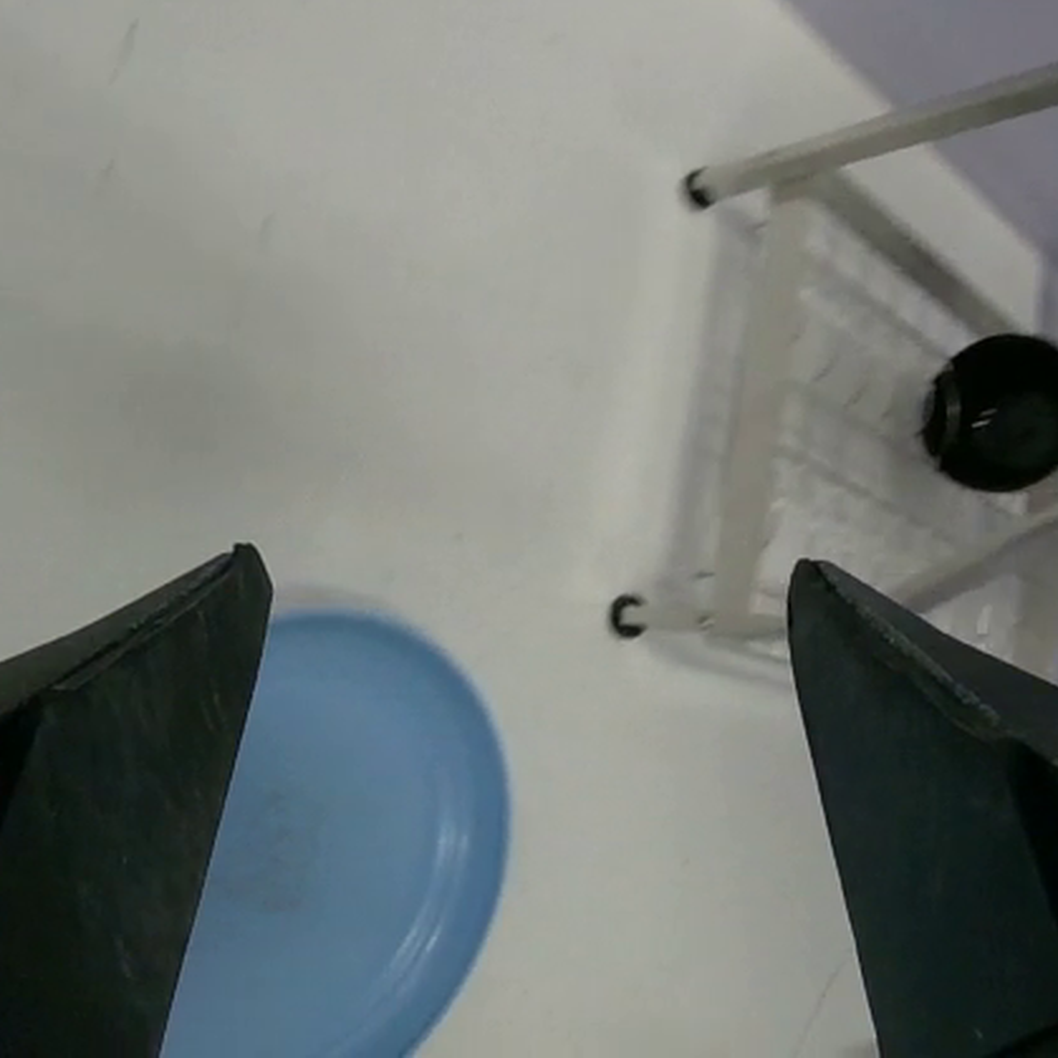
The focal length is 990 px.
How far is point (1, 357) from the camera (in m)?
0.344
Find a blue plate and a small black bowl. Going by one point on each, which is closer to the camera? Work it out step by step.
Blue plate: pixel (352, 887), depth ≈ 41.9 cm
Small black bowl: pixel (1008, 402), depth ≈ 68.3 cm
Depths: 41.9 < 68.3
Closer to the camera: blue plate
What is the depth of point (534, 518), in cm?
50.1
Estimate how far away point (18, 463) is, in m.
0.346
